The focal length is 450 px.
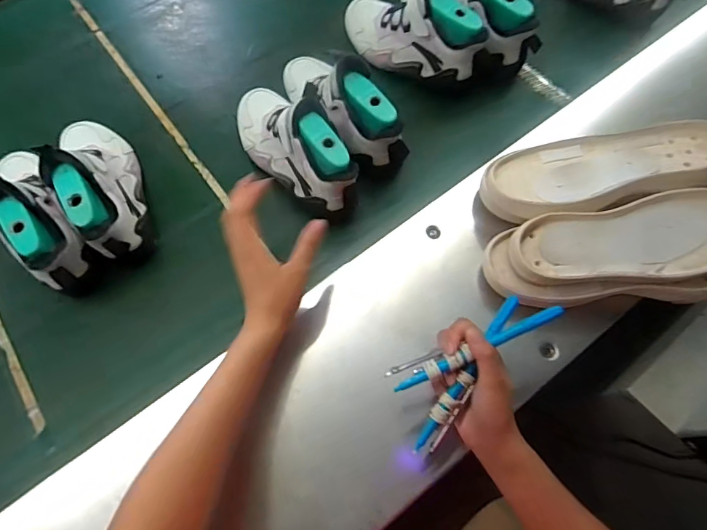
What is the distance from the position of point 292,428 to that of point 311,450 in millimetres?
29

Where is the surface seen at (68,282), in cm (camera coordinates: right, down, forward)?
(-32.2, 2.0, 50.7)

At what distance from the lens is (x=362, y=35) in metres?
0.67

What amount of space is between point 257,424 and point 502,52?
0.57 meters

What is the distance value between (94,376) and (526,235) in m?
0.51

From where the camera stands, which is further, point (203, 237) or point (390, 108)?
point (203, 237)

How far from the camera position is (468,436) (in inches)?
16.57

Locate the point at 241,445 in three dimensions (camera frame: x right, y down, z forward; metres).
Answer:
(-0.119, 0.192, 0.479)

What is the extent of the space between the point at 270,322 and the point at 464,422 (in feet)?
0.67

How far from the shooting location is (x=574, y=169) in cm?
50.2

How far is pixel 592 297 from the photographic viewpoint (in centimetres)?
48.2

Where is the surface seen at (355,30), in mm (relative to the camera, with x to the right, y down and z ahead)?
(3, -350, 672)

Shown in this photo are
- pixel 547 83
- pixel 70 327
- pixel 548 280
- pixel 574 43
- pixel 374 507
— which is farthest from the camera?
pixel 574 43

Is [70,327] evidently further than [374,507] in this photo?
Yes

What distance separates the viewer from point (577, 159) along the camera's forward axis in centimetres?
50.8

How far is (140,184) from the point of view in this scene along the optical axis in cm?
59.6

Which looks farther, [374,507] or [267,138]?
[267,138]

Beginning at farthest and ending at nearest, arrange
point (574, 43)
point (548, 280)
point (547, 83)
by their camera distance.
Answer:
point (574, 43) → point (547, 83) → point (548, 280)

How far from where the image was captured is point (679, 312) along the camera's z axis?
1.719ft

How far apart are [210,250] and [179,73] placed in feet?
1.02

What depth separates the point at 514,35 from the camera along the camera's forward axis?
23.21 inches

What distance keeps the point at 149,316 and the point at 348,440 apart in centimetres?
28.5

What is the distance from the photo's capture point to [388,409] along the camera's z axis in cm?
46.0
